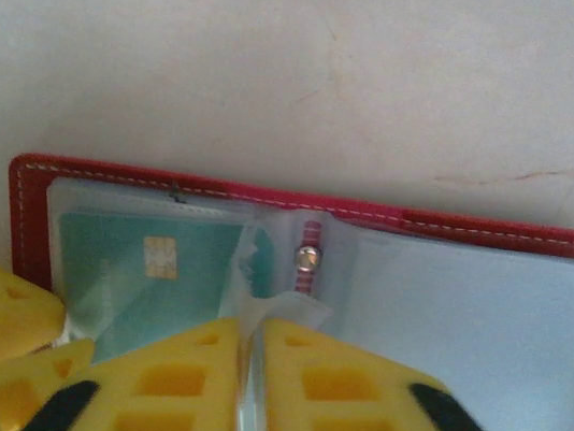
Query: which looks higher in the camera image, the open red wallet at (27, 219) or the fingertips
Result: the open red wallet at (27, 219)
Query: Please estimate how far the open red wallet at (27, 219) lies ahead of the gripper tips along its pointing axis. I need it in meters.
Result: approximately 0.028 meters
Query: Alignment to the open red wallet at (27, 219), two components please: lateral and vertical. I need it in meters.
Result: left by 0.061 meters and up by 0.013 meters
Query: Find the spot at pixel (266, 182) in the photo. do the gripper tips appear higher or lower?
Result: lower
